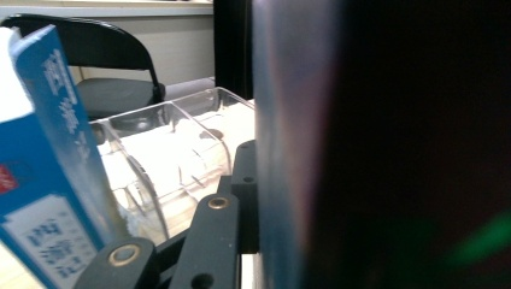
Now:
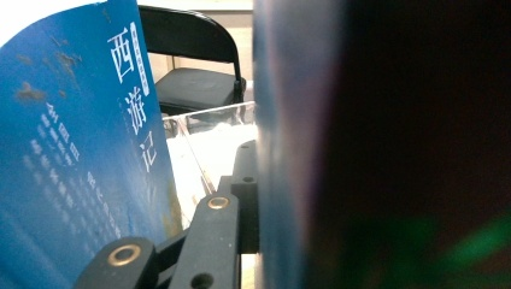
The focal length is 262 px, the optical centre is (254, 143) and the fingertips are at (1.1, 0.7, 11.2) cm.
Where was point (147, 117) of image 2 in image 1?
[79, 121]
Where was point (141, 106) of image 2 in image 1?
[72, 112]
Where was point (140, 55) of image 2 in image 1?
[66, 74]
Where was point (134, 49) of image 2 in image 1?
[61, 69]
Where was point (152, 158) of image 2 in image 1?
[87, 153]
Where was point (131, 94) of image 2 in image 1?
[63, 103]
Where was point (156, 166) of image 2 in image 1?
[91, 161]
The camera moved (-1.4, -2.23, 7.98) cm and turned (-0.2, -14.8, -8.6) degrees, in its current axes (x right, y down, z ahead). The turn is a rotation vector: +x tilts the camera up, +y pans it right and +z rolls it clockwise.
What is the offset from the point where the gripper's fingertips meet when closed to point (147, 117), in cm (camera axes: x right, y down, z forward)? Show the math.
In image 1: (79, 121)
Lens distortion: small, but the parallax is too slight for a reliable depth
Depth ≈ 18.0 cm
Right of the camera = (x − centre x) × depth ÷ focal length = (147 − 254) × 18.0 ÷ 262 = -7.4 cm
Down from the camera = (y − centre y) × depth ÷ focal length = (117 − 143) × 18.0 ÷ 262 = -1.8 cm
From the fingertips = (right, down, depth) − fingertips = (-7.4, -1.8, 18.0) − (1.1, 0.7, 11.2) = (-8.5, -2.5, 6.8) cm
Between the fingers? no
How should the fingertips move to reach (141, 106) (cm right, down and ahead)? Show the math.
In image 1: (72, 112)
Lens distortion: small, but the parallax is too slight for a reliable depth
Depth ≈ 17.0 cm
Right of the camera = (x − centre x) × depth ÷ focal length = (141 − 254) × 17.0 ÷ 262 = -7.3 cm
Down from the camera = (y − centre y) × depth ÷ focal length = (106 − 143) × 17.0 ÷ 262 = -2.4 cm
From the fingertips = (right, down, depth) − fingertips = (-7.3, -2.4, 17.0) − (1.1, 0.7, 11.2) = (-8.4, -3.1, 5.8) cm
Between the fingers? no
